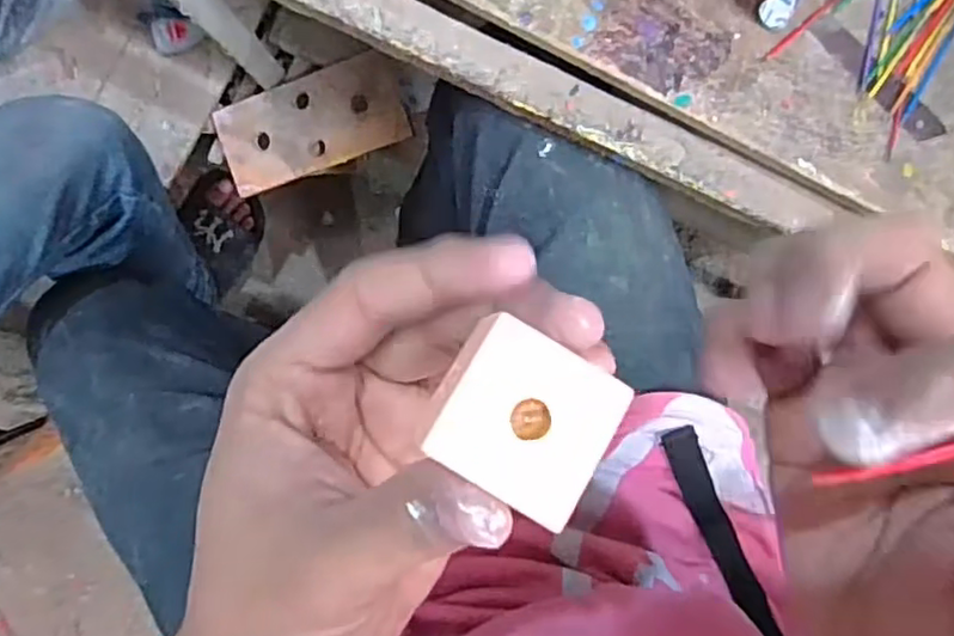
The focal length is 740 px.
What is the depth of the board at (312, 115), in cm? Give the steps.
Edge pixels: (224, 158), (402, 91)
Physical span ≈ 18.6 cm
Apparent span = √((402 − 224)² + (158 − 91)²) = 190 px
Depth = focal length × physical span / apparent span = 740 × 18.6 / 190 = 72.4 cm
